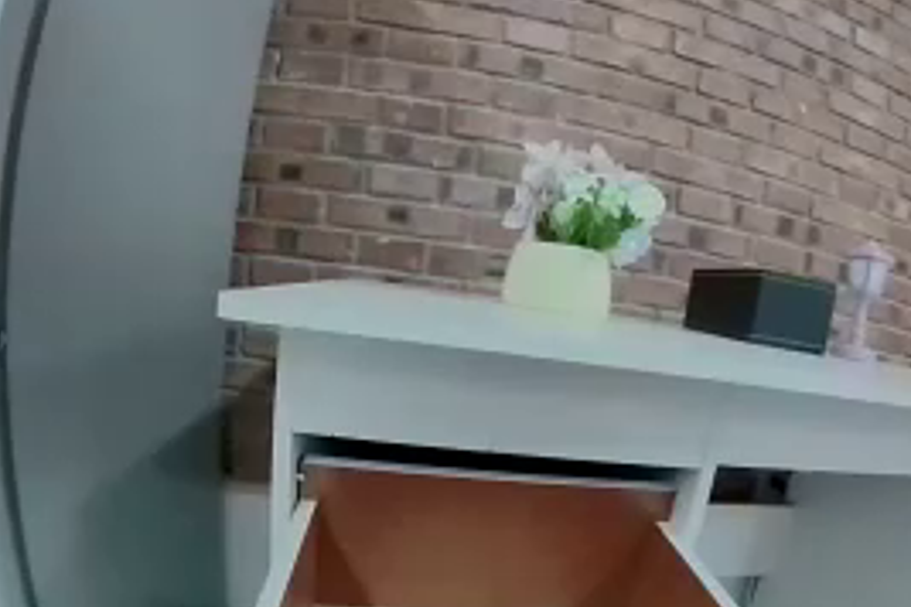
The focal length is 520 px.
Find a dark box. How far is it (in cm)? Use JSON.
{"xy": [759, 308], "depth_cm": 61.8}
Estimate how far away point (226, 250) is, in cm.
72.5
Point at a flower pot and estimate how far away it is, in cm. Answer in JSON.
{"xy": [564, 281], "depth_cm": 56.4}
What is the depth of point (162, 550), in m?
0.587
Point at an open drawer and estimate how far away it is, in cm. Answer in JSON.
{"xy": [493, 564], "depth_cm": 38.1}
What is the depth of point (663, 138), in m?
0.876
